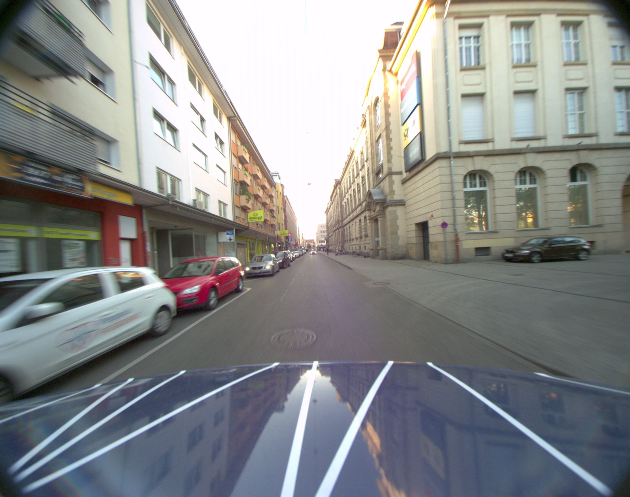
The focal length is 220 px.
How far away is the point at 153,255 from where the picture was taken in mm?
12897

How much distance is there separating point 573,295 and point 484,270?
5728mm

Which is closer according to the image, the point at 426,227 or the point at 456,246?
the point at 456,246

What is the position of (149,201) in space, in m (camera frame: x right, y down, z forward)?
(-6.97, -2.07, 9.22)

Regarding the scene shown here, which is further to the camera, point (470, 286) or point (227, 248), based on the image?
point (227, 248)

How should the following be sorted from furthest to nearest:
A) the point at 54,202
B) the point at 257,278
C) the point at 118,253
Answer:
1. the point at 257,278
2. the point at 118,253
3. the point at 54,202

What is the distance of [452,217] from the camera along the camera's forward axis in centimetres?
1438

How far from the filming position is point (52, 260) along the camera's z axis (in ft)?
27.4

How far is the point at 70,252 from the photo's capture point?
7.18 metres

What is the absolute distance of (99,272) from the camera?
8116 millimetres

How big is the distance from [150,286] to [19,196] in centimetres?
521

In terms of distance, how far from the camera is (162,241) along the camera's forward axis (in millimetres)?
14271

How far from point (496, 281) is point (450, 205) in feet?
23.6

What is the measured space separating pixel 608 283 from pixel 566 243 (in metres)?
7.70

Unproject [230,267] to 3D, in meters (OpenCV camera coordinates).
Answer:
(-3.27, 0.65, 8.48)

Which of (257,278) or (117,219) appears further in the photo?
(257,278)

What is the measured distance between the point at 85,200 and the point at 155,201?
303 cm

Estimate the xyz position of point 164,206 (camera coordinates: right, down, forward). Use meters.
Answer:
(-6.78, -1.98, 9.89)

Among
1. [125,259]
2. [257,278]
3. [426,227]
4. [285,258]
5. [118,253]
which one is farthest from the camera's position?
[285,258]

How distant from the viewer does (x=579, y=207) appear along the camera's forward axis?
15.1 m

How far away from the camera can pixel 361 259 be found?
86.6ft

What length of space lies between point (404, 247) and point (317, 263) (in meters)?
9.57

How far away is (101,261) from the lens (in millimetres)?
8114
